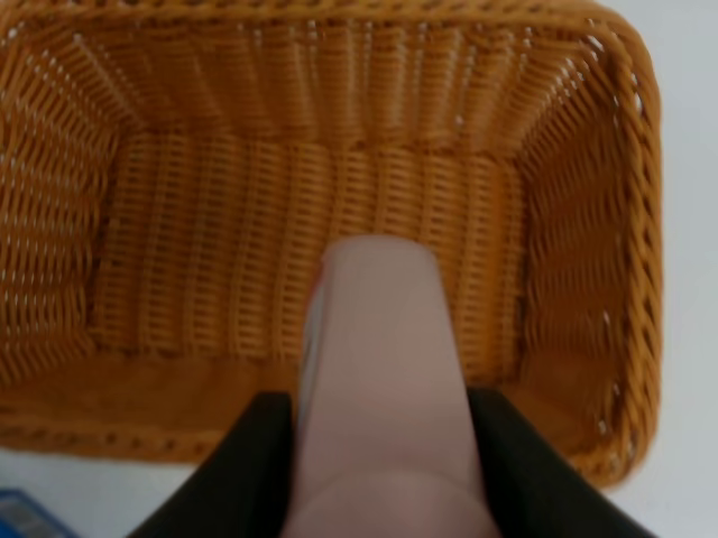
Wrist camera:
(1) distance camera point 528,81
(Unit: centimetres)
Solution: 30.6
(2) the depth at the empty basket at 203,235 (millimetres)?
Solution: 350
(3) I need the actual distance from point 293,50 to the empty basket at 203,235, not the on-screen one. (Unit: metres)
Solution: 0.106
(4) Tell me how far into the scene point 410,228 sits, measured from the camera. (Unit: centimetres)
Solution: 34.5
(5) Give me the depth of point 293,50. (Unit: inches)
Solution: 11.9
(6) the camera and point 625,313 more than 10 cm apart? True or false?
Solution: True
